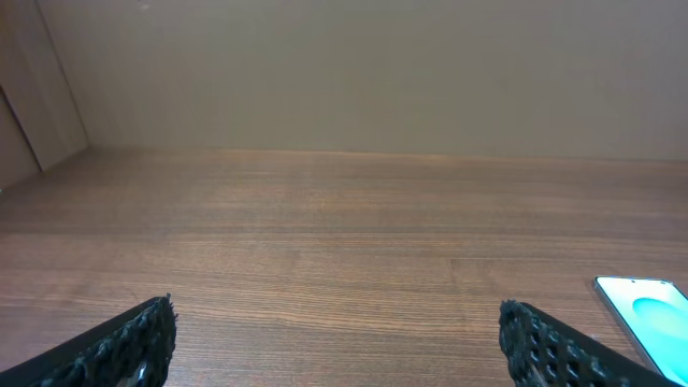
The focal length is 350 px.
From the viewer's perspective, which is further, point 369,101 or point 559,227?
point 369,101

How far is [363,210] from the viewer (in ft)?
1.522

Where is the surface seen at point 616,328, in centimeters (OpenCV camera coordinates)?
(23.5, 11.5, 29.7)

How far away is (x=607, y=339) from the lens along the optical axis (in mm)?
288

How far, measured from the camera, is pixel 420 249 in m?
0.391

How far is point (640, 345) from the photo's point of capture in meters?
0.276

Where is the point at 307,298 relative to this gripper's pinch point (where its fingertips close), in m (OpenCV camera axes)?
(-0.034, 0.064, 0.235)

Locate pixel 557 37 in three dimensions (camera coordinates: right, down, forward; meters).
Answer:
(0.316, -0.234, 0.512)

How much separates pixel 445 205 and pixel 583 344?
1.360 feet

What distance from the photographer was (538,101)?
563 millimetres

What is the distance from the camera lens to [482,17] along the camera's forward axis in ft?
1.669

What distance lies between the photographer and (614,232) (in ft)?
1.365

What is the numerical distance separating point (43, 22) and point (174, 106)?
0.774 ft

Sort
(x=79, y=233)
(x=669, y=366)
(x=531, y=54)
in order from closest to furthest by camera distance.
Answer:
(x=669, y=366), (x=79, y=233), (x=531, y=54)

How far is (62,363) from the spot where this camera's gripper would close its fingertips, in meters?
0.060

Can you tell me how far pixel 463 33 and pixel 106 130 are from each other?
658 mm

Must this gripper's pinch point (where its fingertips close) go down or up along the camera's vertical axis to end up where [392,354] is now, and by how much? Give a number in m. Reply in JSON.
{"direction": "down", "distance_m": 0.094}

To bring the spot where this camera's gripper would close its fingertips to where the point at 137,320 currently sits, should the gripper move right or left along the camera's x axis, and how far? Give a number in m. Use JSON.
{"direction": "left", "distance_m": 0.046}

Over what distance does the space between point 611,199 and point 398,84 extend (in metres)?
0.352

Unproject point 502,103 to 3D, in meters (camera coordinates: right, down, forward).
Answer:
(0.259, -0.150, 0.569)

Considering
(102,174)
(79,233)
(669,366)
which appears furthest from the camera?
(102,174)

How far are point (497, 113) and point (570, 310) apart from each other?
0.360 metres

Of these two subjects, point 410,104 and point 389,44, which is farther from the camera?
point 410,104

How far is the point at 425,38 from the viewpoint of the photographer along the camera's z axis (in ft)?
1.738

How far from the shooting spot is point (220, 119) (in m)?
0.627

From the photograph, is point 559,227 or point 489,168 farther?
point 489,168

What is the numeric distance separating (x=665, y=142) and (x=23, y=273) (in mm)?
918
